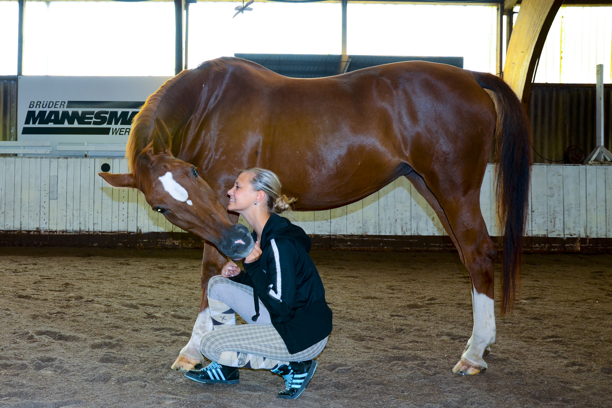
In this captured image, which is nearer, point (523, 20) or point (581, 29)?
point (523, 20)

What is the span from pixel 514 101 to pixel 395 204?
4572mm

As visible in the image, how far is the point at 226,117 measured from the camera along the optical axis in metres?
2.45

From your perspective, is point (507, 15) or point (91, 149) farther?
point (507, 15)

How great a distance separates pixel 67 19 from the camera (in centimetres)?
1069

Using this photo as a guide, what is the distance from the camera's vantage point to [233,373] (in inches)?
81.4

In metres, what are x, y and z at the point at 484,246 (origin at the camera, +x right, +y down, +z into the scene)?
(0.96, 0.23, 2.43)

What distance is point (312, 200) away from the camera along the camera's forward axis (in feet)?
8.46

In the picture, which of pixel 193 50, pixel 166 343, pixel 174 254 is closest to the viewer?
pixel 166 343

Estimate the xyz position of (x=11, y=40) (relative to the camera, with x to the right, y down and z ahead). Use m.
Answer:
(-6.94, -3.85, 10.71)

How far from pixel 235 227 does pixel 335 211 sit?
213 inches

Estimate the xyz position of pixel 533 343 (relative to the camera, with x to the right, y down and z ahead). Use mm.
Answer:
(1342, 827, 2682)

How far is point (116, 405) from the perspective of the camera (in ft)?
5.89

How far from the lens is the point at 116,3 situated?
34.8ft

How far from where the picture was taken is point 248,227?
7285mm

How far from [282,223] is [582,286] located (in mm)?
3972

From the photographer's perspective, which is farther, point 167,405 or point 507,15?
point 507,15

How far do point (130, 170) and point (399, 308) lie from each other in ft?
7.76

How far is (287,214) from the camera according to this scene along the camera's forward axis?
2223mm

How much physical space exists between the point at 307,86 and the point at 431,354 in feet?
5.39

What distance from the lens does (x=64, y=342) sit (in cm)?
258

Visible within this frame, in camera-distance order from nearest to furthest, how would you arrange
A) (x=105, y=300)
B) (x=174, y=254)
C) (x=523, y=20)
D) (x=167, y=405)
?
(x=167, y=405) → (x=105, y=300) → (x=174, y=254) → (x=523, y=20)

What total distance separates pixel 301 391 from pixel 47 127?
8767 millimetres
